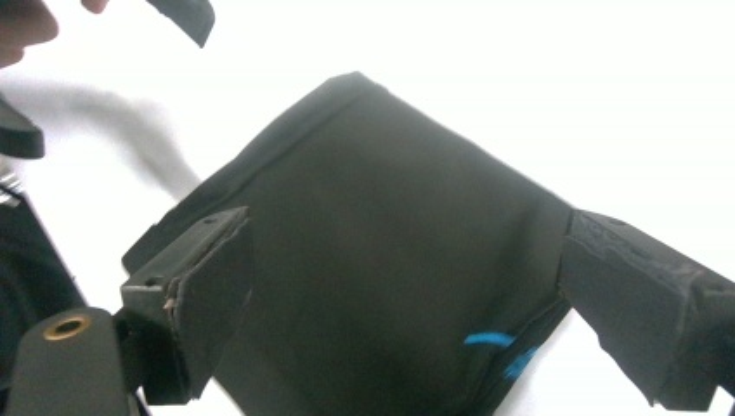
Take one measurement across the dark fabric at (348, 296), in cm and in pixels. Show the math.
True size ≈ 19.3 cm
Opposite edges: (234, 396), (501, 163)
Apparent size = √((501 − 234)² + (396 − 163)²) = 354 px
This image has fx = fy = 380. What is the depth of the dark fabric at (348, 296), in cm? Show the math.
Distance from the camera = focal length × true size ÷ apparent size = 380 × 19.3 ÷ 354 = 20.7 cm
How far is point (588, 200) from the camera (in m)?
0.218
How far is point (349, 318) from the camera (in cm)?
18.6
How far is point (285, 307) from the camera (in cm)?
19.2
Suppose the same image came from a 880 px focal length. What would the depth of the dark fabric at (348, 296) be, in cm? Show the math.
Distance from the camera = focal length × true size ÷ apparent size = 880 × 19.3 ÷ 354 = 48.0 cm
